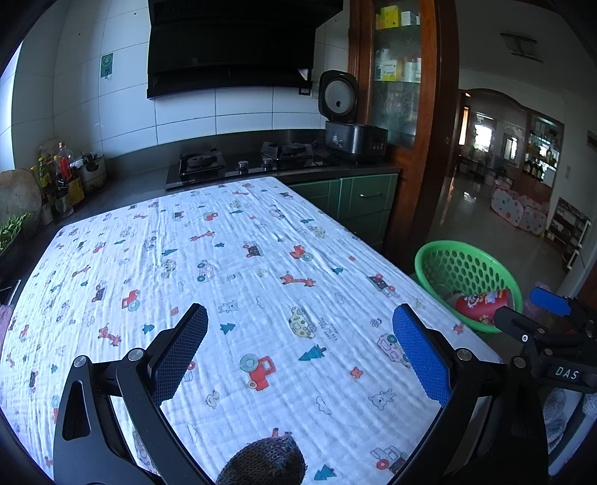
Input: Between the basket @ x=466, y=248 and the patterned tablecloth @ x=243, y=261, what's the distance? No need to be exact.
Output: I get 502 mm.
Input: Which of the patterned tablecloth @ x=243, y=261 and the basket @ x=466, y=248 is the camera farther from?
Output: The basket is the farther one.
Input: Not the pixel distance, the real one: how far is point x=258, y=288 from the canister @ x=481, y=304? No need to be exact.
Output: About 361 mm apart.
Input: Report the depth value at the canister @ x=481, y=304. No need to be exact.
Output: Approximately 282 mm.
